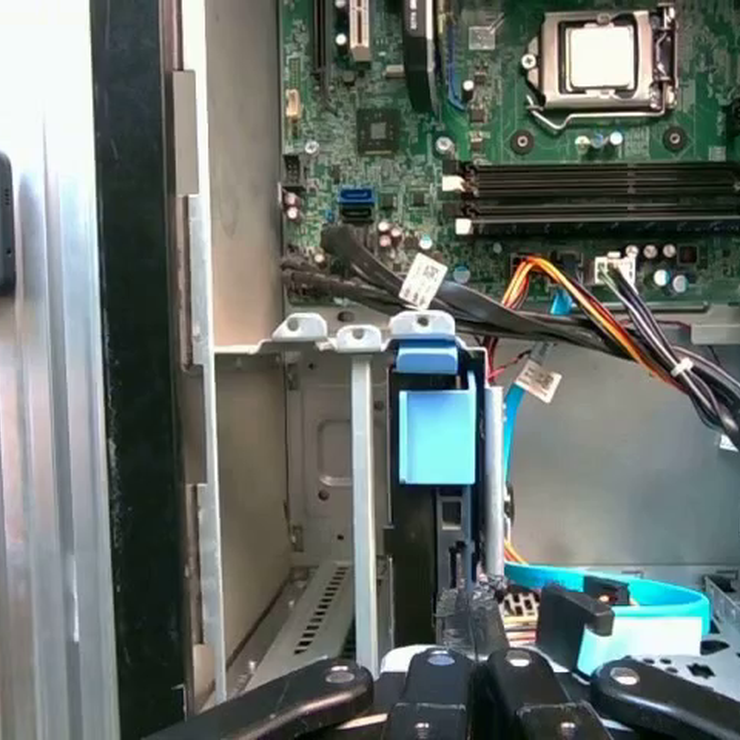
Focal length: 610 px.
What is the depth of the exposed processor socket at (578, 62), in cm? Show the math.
True size ≈ 7.4 cm
Edge pixels: (523, 64), (675, 59)
Size in pixels = √((675 - 523)² + (64 - 59)²) = 152 px
Distance = focal length × true size / size in pixels = 610 × 7.4 / 152 = 29.7 cm
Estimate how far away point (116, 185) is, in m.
0.151
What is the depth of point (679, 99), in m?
0.296
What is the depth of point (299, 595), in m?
0.303
